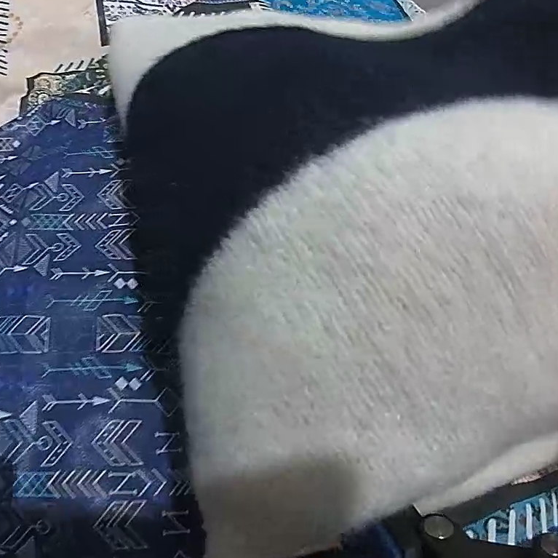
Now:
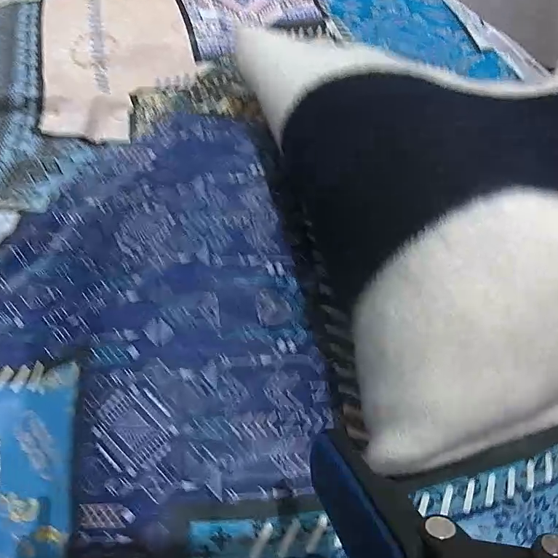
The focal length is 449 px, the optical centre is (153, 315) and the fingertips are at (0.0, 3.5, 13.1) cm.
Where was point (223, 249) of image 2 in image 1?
[67, 260]
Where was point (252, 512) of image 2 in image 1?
out of view
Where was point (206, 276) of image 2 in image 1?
[41, 293]
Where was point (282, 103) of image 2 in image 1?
[130, 82]
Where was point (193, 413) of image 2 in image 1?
[5, 464]
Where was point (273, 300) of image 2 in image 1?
[118, 325]
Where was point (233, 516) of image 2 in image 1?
out of view
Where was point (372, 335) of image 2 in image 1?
[196, 373]
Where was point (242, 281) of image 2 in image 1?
[84, 300]
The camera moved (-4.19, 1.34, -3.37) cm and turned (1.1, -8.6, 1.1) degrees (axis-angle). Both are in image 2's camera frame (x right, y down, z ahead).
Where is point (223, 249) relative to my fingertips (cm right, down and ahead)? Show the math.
Same point in image 1: (67, 260)
Lens distortion: small
Without the rotation = (67, 260) rotated by (-1.1, 8.6, -1.1) degrees = (135, 271)
Disparity in x = 135 - 223 = -88 px
Pixels from centre = 135 - 153 = -18 px
Depth = (focal length · move right - pixels from centre · move ahead) / disparity = (449 · (-4.19) - (-18) · (-3.37)) / (-88) = (-1881.31 - 60.66) / (-88) = -1941.97 / (-88) = 22.1 cm
Right of the camera = (x - centre x) · depth / focal length = (223 - 153) · 22.1 / 449 = 3.4 cm
Down from the camera = (y - centre y) · depth / focal length = (249 - 315) · 22.1 / 449 = -3.2 cm
From the fingertips = (right, down, depth) - fingertips = (3.4, -3.2, 22.1) - (0.0, 3.5, 13.1) = (3.4, -6.7, 9.0) cm
Between the fingers? no
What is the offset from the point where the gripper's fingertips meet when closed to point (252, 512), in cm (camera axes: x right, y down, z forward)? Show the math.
Same point in image 1: out of view, so can't triangulate
Depth ≈ 14.8 cm
Right of the camera ≈ 3.6 cm
Down from the camera ≈ 7.1 cm
From the fingertips = (right, down, depth) - fingertips = (3.6, 7.1, 14.8) - (0.0, 3.5, 13.1) = (3.6, 3.6, 1.7) cm
Between the fingers? no
